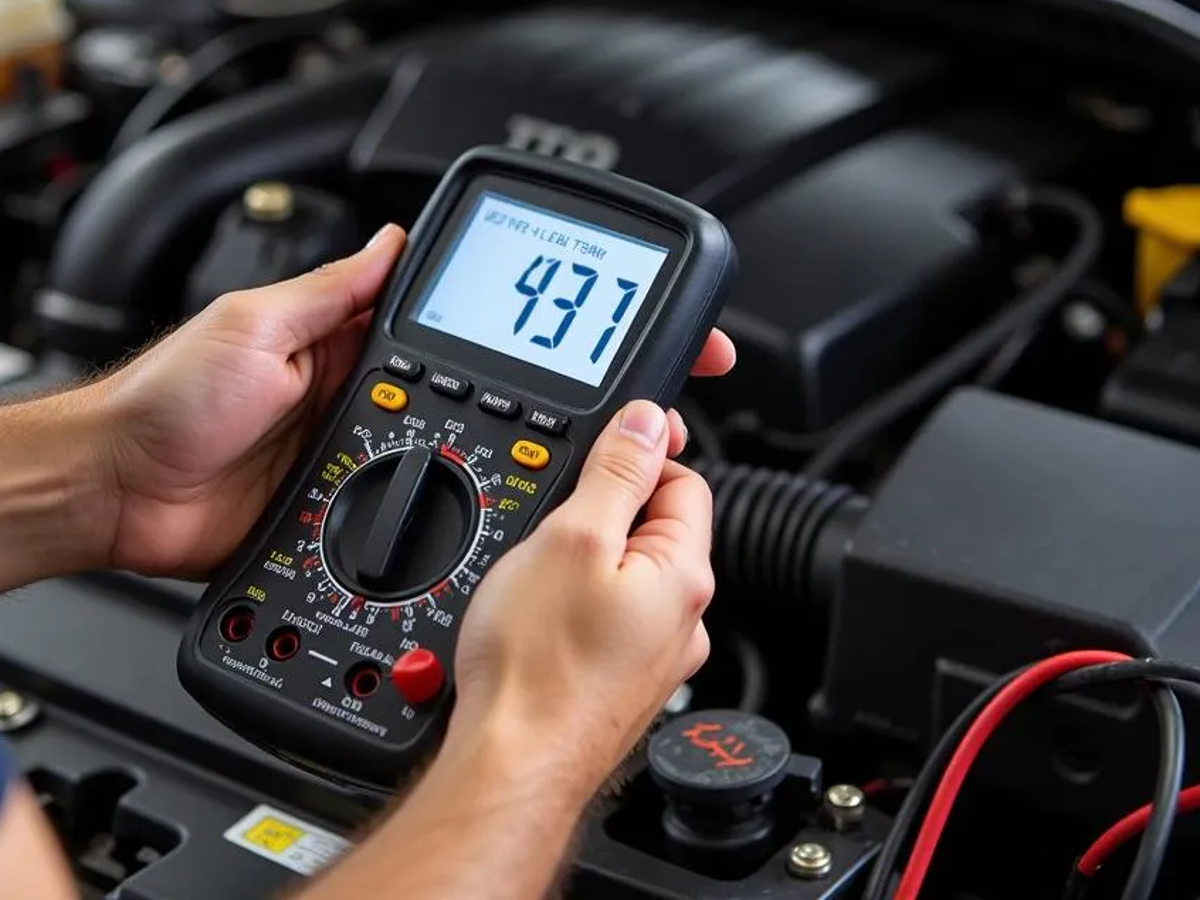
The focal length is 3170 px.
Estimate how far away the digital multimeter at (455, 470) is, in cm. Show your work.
Edges: (624, 176), (289, 760)
Physical size: about 18.5 cm
Size in pixels = sqrt((624 - 289)^2 + (760 - 176)^2) = 673 px
Distance from the camera = focal length * physical size / size in pixels = 3170 * 18.5 / 673 = 87.1 cm
